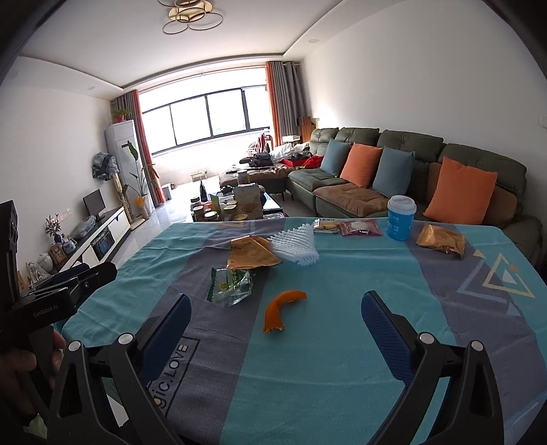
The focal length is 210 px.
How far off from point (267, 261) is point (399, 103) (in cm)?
212.9

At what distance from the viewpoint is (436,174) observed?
108.8 cm

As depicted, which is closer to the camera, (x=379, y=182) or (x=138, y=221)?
(x=379, y=182)

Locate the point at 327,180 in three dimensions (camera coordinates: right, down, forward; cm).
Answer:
(50.8, -56.2, 196.9)

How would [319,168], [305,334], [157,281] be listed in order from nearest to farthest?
[305,334] → [157,281] → [319,168]

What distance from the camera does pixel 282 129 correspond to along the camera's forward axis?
3513 mm

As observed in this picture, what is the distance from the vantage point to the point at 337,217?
1.524 metres

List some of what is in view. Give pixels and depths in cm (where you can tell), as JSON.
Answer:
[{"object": "gold foil bag", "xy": [440, 239], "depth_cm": 32.0}, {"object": "green sofa", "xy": [410, 178], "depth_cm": 125.2}, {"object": "clear green wrapper", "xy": [231, 284]}, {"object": "blue cup", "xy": [400, 221], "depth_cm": 34.9}, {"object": "orange peel", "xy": [273, 315], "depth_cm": 23.7}, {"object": "cluttered coffee table", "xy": [232, 205], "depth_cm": 115.0}]

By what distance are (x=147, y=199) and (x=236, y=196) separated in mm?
2704

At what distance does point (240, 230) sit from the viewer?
47.0 cm

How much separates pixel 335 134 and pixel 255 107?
2.419 meters

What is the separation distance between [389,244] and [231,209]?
0.908m

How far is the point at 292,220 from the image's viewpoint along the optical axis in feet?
1.592

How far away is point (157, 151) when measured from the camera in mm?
3784

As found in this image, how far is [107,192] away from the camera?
2455 millimetres

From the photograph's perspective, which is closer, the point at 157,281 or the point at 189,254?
the point at 157,281

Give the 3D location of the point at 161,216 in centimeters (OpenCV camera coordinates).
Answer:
(-180.0, -33.8, 296.7)

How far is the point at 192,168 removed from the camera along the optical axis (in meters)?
4.231
